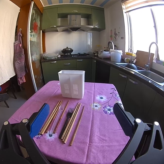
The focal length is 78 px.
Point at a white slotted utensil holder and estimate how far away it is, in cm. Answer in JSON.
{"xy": [72, 84], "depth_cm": 42.2}
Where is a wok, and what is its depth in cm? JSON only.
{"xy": [67, 51], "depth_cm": 186.6}
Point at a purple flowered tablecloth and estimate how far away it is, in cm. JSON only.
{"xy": [100, 132], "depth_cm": 25.0}
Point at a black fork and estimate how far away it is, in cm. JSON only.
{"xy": [68, 117], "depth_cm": 32.6}
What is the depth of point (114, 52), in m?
1.20
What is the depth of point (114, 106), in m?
0.10
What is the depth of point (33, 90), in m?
1.37
